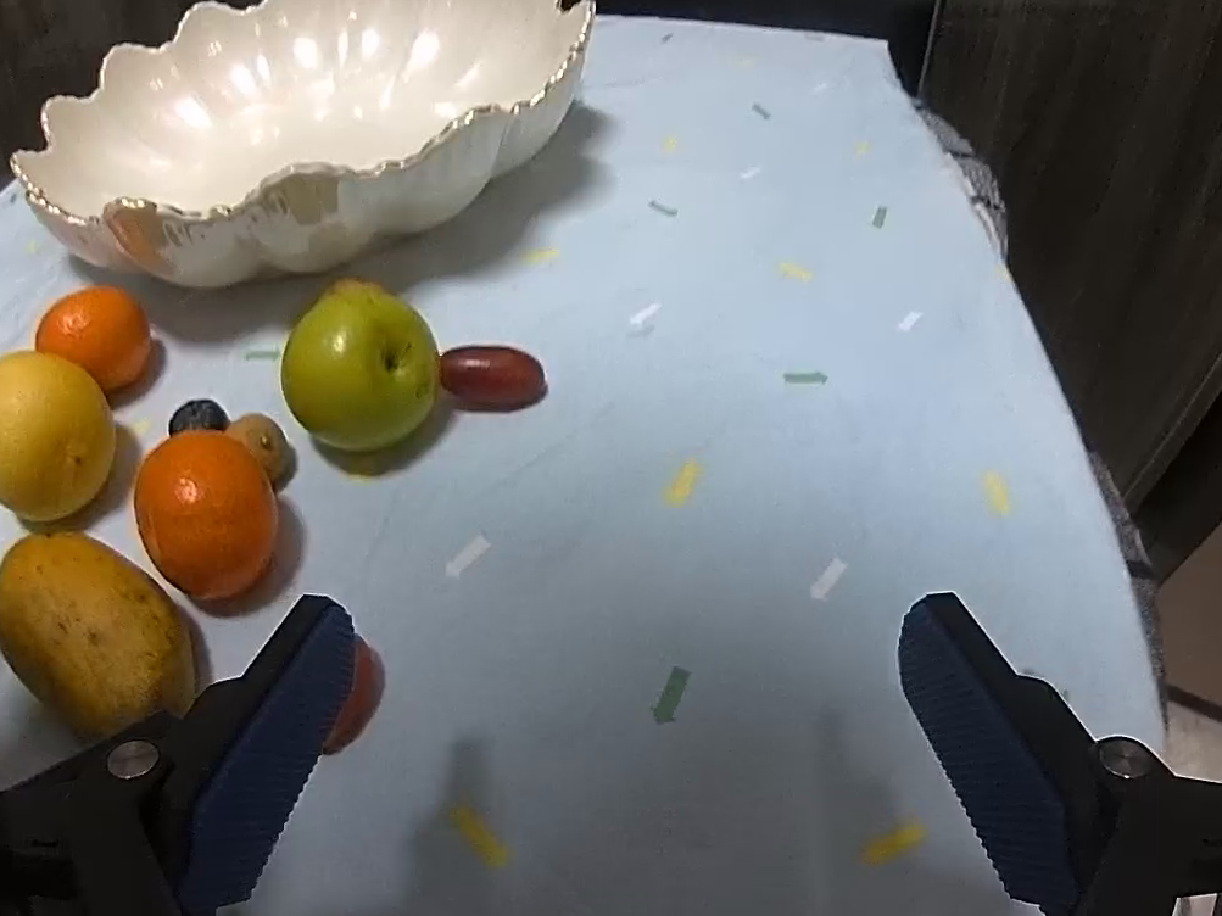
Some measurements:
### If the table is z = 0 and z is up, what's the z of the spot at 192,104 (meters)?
approx. 0.03 metres

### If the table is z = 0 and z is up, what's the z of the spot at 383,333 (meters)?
approx. 0.04 metres

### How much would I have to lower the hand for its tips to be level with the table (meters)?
approx. 0.05 metres

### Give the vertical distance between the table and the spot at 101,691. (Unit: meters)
approx. 0.03 metres

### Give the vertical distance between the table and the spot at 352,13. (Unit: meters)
approx. 0.05 metres

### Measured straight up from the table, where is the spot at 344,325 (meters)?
approx. 0.04 metres

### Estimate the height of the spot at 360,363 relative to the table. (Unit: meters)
approx. 0.04 metres

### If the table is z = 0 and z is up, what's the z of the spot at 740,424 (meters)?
approx. 0.00 metres

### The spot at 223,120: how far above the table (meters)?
approx. 0.02 metres

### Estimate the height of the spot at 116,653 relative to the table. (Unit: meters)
approx. 0.03 metres

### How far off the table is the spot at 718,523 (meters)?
approx. 0.00 metres

